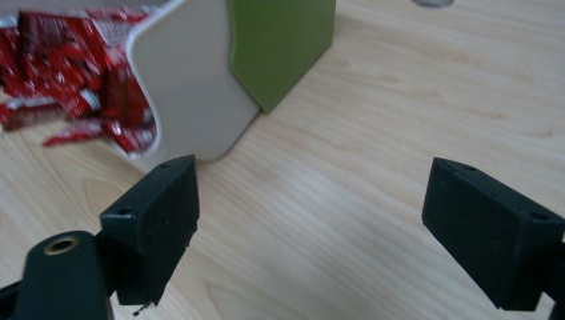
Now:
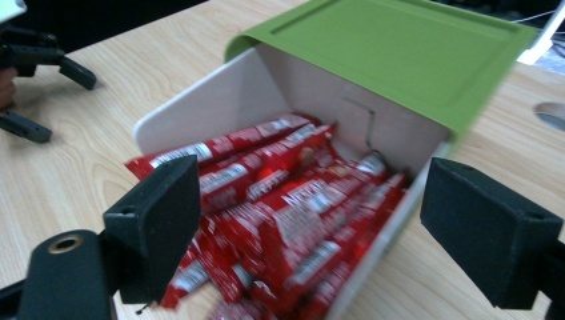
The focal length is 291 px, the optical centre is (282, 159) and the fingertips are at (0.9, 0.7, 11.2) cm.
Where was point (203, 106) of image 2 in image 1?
out of view
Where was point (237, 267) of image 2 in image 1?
[85, 91]
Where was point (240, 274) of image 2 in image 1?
[87, 96]
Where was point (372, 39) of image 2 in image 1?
out of view
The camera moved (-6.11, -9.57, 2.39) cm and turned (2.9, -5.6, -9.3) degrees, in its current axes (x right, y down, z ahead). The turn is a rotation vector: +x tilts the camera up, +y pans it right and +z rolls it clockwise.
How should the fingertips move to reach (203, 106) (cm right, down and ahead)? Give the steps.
Same point in image 1: out of view, so can't triangulate
Estimated depth ≈ 19.2 cm
Right of the camera = (x − centre x) × depth ÷ focal length = (203 − 282) × 19.2 ÷ 291 = -5.2 cm
Down from the camera = (y − centre y) × depth ÷ focal length = (106 − 159) × 19.2 ÷ 291 = -3.5 cm
From the fingertips = (right, down, depth) − fingertips = (-5.2, -3.5, 19.2) − (0.9, 0.7, 11.2) = (-6.1, -4.2, 8.0) cm
If I closed now, would that point be between the fingertips? no
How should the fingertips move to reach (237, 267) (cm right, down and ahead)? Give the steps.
Same point in image 1: (85, 91)
Lens distortion: small
With the camera's turn undone = (85, 91) rotated by (-2.9, 5.6, 9.3) degrees = (137, 83)
Parallax in y = 83 − 267 = -184 px
Pixels from centre = 83 − 159 = -76 px
Depth = (focal length × move down − pixels from centre × move ahead) ÷ parallax = (291 × (-9.57) − (-76) × 2.39) ÷ (-184) = (-2784.87 − (-181.64)) ÷ (-184) = -2603.23 ÷ (-184) = 14.1 cm
Right of the camera = (x − centre x) × depth ÷ focal length = (237 − 282) × 14.1 ÷ 291 = -2.2 cm
Down from the camera = (y − centre y) × depth ÷ focal length = (267 − 159) × 14.1 ÷ 291 = 5.2 cm
From the fingertips = (right, down, depth) − fingertips = (-2.2, 5.2, 14.1) − (0.9, 0.7, 11.2) = (-3.1, 4.5, 2.9) cm
If I closed now, would that point be between the fingertips? no
